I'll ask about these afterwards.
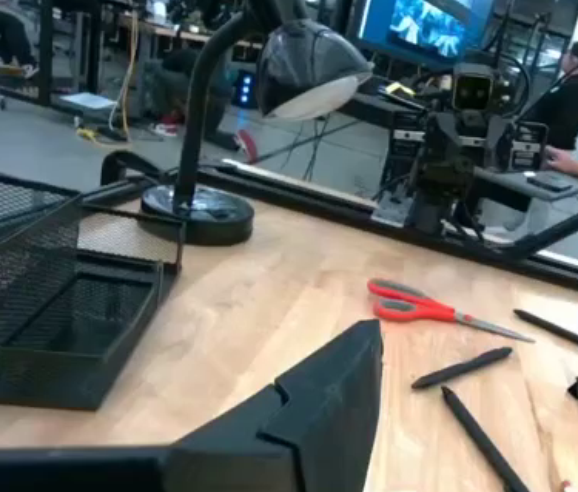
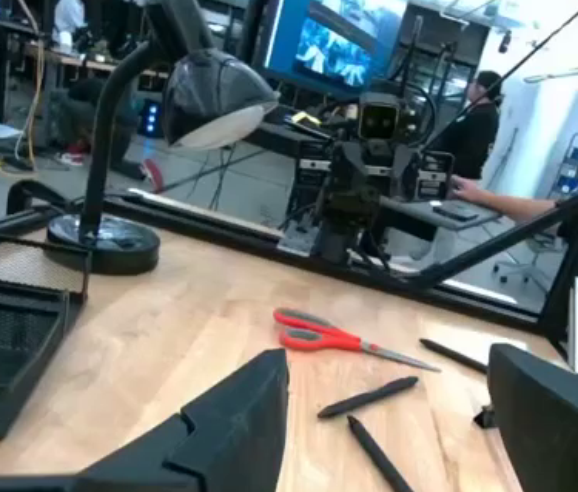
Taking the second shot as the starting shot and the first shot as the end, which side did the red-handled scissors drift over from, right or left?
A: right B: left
B

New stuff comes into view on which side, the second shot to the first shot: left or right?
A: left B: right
A

